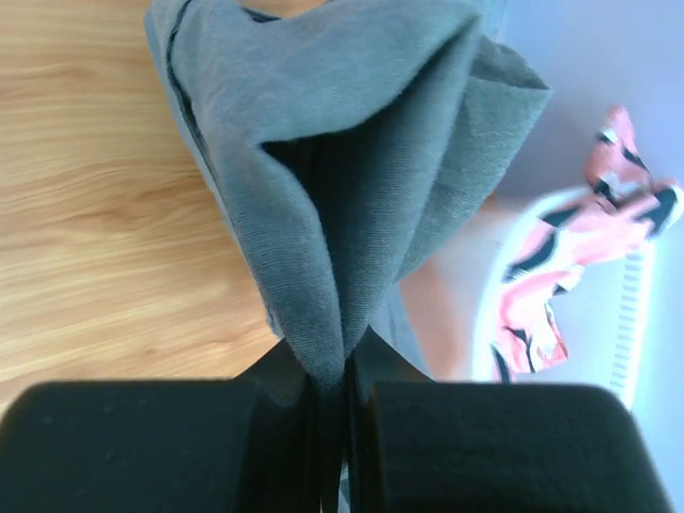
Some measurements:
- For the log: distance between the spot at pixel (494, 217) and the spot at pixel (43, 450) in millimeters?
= 332
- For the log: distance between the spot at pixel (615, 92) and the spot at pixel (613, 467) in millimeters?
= 517
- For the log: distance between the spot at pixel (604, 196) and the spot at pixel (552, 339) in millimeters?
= 220
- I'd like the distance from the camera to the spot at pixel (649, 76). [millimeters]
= 402
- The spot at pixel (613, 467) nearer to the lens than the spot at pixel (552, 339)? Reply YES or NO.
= YES.
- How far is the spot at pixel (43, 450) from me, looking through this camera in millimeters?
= 30
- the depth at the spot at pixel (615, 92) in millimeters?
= 428
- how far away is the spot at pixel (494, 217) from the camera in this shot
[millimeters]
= 326
